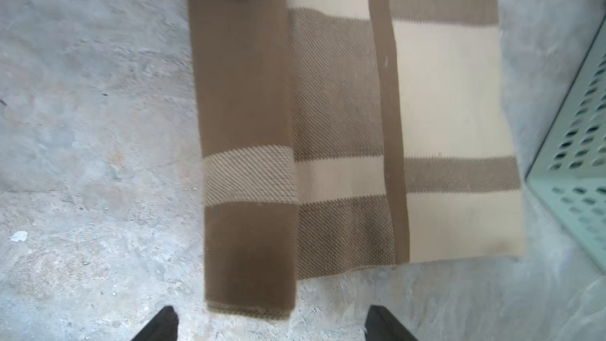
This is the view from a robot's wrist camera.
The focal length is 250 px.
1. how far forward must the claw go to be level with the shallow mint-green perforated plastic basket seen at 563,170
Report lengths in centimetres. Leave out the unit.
15
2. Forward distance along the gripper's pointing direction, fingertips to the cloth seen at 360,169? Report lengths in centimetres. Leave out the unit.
14
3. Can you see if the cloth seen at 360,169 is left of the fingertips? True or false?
false
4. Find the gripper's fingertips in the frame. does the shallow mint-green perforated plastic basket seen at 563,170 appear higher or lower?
higher
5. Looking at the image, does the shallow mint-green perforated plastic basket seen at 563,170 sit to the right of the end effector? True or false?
true
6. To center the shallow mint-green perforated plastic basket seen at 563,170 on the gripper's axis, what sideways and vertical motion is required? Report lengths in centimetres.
right: 28 / down: 2
